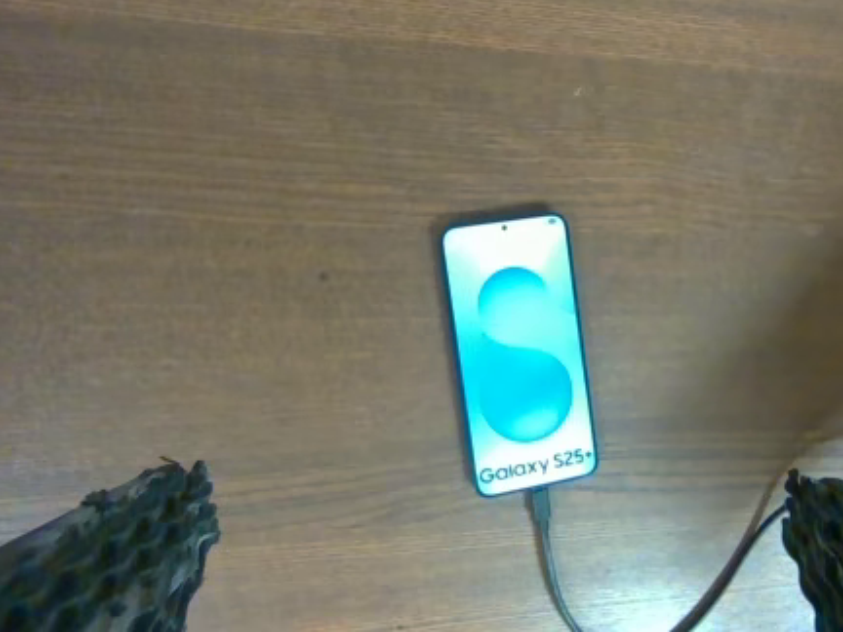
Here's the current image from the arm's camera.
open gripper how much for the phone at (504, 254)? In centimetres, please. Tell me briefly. Probably around 7.3 centimeters.
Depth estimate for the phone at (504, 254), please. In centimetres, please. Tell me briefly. About 36.3 centimeters from the camera.
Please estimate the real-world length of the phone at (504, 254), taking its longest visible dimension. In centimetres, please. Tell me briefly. 15.6 centimeters end to end.
